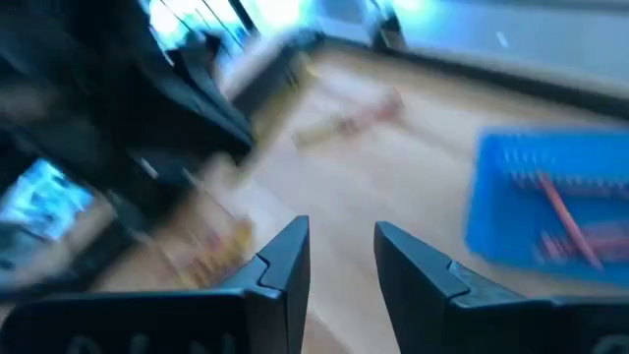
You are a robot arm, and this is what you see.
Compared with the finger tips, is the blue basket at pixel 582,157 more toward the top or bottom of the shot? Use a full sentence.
The blue basket at pixel 582,157 is closer to the top edge than the finger tips.
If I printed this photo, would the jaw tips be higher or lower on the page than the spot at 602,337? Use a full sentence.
The jaw tips are higher in the photo.
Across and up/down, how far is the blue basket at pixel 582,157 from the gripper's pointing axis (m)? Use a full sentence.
The sideways and vertical offset from the gripper's axis to the blue basket at pixel 582,157 is 0.208 meters to the right and 0.022 meters down.
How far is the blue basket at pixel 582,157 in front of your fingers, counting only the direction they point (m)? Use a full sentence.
Along the tool axis, the blue basket at pixel 582,157 sits beyond the tool tip by 0.157 meters.
